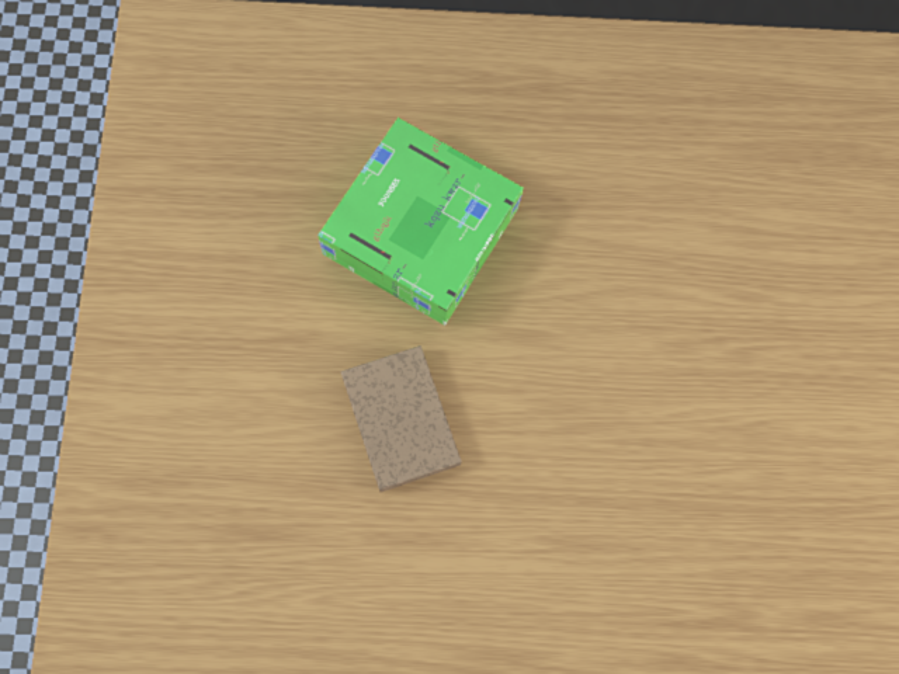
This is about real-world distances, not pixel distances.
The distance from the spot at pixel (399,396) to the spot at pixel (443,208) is 0.12 m.
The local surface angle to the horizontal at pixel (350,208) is 0 deg.
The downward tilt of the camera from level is 75 deg.
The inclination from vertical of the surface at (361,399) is 90 deg.
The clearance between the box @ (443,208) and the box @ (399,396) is 0.02 m.
